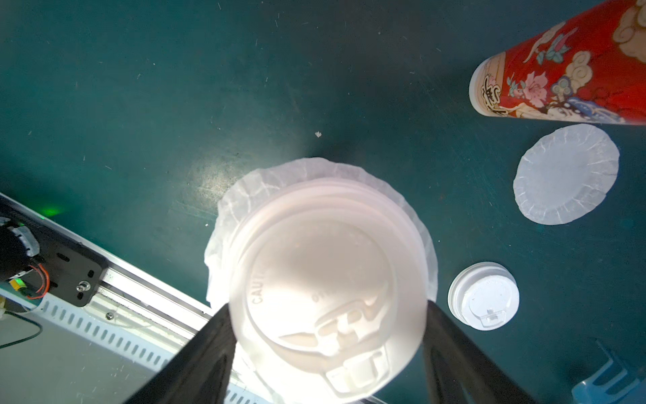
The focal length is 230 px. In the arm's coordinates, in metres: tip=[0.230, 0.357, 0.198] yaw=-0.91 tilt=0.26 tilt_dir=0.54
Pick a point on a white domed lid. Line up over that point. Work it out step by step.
White domed lid: pixel (314, 272)
Spot straight below the gripper: (323, 322)
Gap right in the picture ≈ -0.004 m
Gap up in the picture ≈ 0.023 m
Picture right, in the arm's axes = (cos(yaw), sin(yaw)) = (cos(-0.91), sin(-0.91)) = (0.614, -0.790)
Picture up, in the arm's axes = (-sin(yaw), cos(yaw)) = (0.790, 0.614)
Move = gap right × picture right + gap up × picture up = -0.004 × (0.614, -0.790) + 0.023 × (0.790, 0.614) = (0.016, 0.017) m
New position = tip + move = (0.230, 0.357) + (0.016, 0.017) = (0.246, 0.374) m
Distance to move = √(0.016² + 0.017²) = 0.023 m
Lined up before the move (within 0.02 m)? 0.023 ≥ 0.02, so no
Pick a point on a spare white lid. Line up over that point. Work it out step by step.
Spare white lid: pixel (484, 295)
Spot straight below the gripper: (323, 322)
Gap right in the picture ≈ 0.222 m
Gap up in the picture ≈ -0.115 m (measured in the arm's xy plane; from this camera angle, the point appears above the landing spot)
Picture right, in the arm's axes = (cos(yaw), sin(yaw)) = (cos(-0.91), sin(-0.91)) = (0.614, -0.790)
Picture up, in the arm's axes = (-sin(yaw), cos(yaw)) = (0.790, 0.614)
Move = gap right × picture right + gap up × picture up = 0.222 × (0.614, -0.790) + (-0.115) × (0.790, 0.614) = (0.045, -0.246) m
New position = tip + move = (0.230, 0.357) + (0.045, -0.246) = (0.275, 0.111) m
Distance to move = √(0.045² + (-0.246)²) = 0.250 m
Lined up before the move (within 0.02 m)? 0.250 ≥ 0.02, so no
